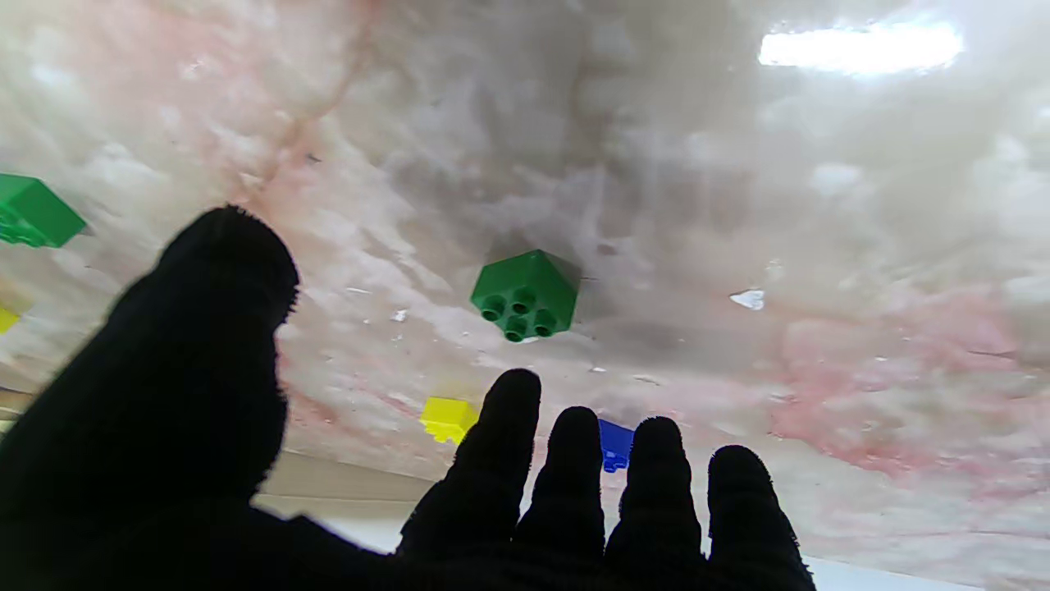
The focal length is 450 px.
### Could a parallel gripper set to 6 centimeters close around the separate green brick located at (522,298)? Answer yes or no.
Yes.

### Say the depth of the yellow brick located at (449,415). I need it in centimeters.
I'd estimate 32.5 centimeters.

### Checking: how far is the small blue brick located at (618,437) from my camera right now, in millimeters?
It's roughly 300 millimeters from the lens.

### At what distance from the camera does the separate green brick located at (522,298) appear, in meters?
The depth is 0.175 meters.

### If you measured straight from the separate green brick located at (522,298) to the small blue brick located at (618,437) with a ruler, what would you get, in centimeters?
Straight line: 16.7 centimeters.

